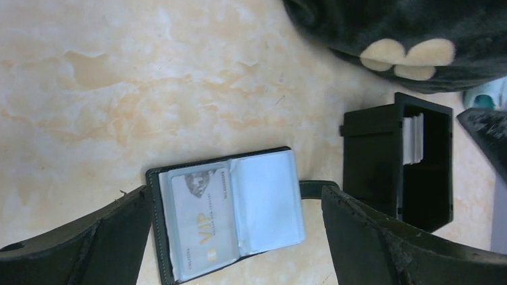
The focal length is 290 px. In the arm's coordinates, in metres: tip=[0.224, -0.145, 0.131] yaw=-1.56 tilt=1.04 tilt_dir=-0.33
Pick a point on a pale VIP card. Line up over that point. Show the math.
Pale VIP card: at (201, 188)
Going straight down, the gripper lands at: (172, 187)
Gap right in the image ≈ 0.026 m
Gap up in the image ≈ -0.001 m
Image right, in the arm's axes = (cos(yaw), sin(yaw)) = (cos(-1.56), sin(-1.56)) = (0.011, -1.000)
Image up, in the arm's axes = (-sin(yaw), cos(yaw)) = (1.000, 0.011)
Move = gap right · image right + gap up · image up = 0.026 · (0.011, -1.000) + (-0.001) · (1.000, 0.011) = (-0.001, -0.026) m
New position = tip + move = (0.224, -0.145) + (-0.001, -0.026) = (0.223, -0.171) m
Length of the move = √((-0.001)² + (-0.026)²) = 0.026 m
Lined up before the move (within 0.02 m)? 0.026 ≥ 0.02, so no
